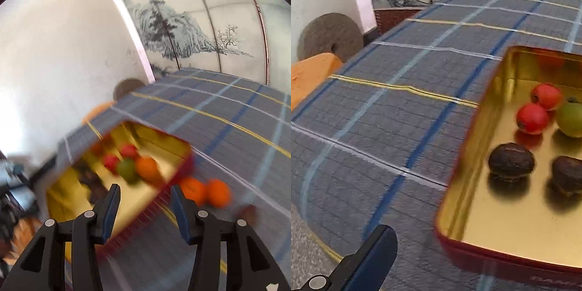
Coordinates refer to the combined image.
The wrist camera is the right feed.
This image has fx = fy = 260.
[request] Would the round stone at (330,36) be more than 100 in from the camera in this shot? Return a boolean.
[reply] False
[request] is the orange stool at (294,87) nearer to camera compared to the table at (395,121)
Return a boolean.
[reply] False
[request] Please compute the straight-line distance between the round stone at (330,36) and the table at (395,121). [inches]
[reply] 56.6 in.
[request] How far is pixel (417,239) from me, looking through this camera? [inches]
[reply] 7.7 in.
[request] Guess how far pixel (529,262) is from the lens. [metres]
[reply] 0.122 m.
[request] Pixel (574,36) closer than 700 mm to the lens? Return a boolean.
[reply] True
